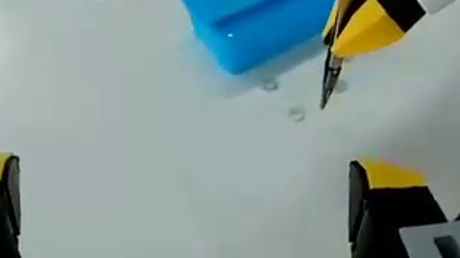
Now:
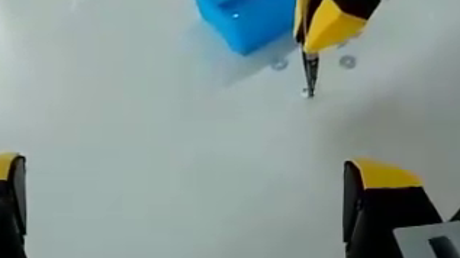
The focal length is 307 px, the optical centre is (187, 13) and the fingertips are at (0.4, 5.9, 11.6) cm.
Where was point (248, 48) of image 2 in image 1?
[240, 68]
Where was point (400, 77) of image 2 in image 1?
[402, 101]
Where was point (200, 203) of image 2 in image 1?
[191, 215]
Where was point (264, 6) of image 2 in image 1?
[259, 26]
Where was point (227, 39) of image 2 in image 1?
[218, 58]
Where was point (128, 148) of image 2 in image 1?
[119, 158]
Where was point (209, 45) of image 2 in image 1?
[204, 62]
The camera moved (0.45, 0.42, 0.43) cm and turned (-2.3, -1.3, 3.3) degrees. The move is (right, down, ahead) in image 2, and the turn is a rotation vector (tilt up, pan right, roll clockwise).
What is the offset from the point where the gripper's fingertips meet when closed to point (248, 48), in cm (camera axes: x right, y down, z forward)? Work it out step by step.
Match in image 1: (240, 68)
Lens distortion: small
Corrected for the turn = (240, 68) rotated by (2.3, 1.3, -3.3) degrees = (250, 52)
Parallax in y = 52 - 48 = 4 px, too small to triangulate
Depth: about 30.8 cm
Right of the camera: about 6.3 cm
Down from the camera: about 3.6 cm
Offset = (right, down, depth) - fingertips = (6.3, 3.6, 30.8) - (0.4, 5.9, 11.6) = (5.9, -2.3, 19.2) cm
If I closed now, would that point be between the fingertips? no
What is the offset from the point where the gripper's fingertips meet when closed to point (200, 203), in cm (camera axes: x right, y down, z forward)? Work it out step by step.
Match in image 1: (191, 215)
Lens distortion: too large to triangulate
Depth: about 19.5 cm
Right of the camera: about 1.0 cm
Down from the camera: about 14.0 cm
Offset = (right, down, depth) - fingertips = (1.0, 14.0, 19.5) - (0.4, 5.9, 11.6) = (0.6, 8.1, 7.9) cm
If I closed now, would that point be between the fingertips? no
